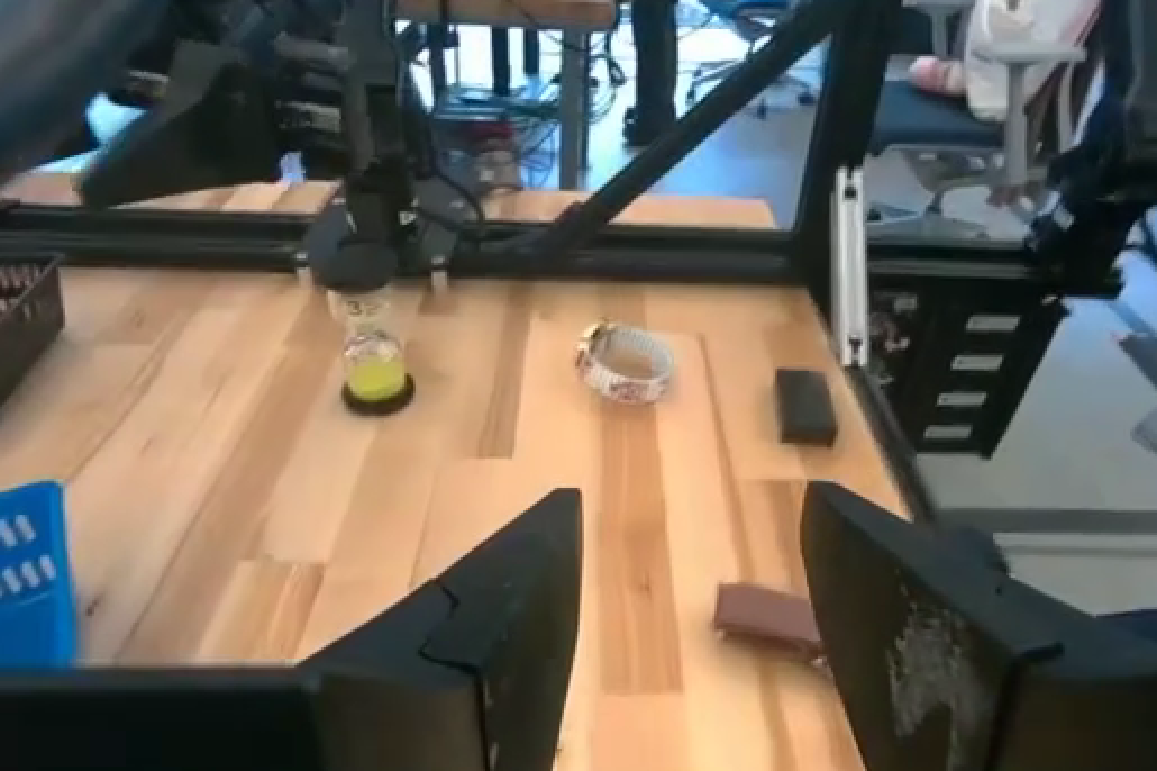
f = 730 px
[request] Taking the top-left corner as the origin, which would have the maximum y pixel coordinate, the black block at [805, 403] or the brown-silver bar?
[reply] the brown-silver bar
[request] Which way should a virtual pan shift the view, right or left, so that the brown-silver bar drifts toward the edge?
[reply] left
